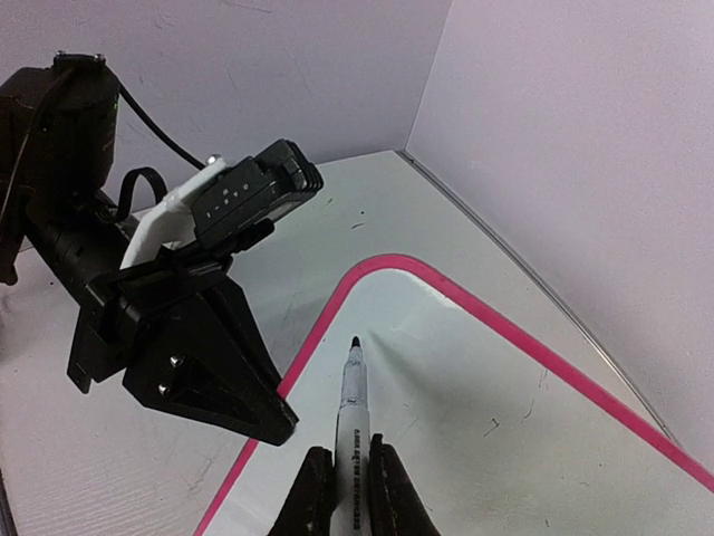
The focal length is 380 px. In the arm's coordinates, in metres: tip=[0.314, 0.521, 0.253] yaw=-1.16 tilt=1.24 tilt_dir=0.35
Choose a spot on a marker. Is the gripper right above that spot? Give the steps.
Marker: pixel (353, 402)
Going straight down, the gripper lands at: (357, 460)
Gap right in the image ≈ -0.001 m
Gap up in the image ≈ 0.018 m
Image right, in the arm's axes = (cos(yaw), sin(yaw)) = (cos(-1.16), sin(-1.16)) = (0.399, -0.917)
Image up, in the arm's axes = (-sin(yaw), cos(yaw)) = (0.917, 0.399)
Move = gap right × image right + gap up × image up = -0.001 × (0.399, -0.917) + 0.018 × (0.917, 0.399) = (0.016, 0.008) m
Target = tip + move = (0.314, 0.521) + (0.016, 0.008) = (0.330, 0.529) m
Length of the move = √(0.016² + 0.008²) = 0.018 m
Lined up (within 0.02 m)? 0.018 < 0.02, so yes
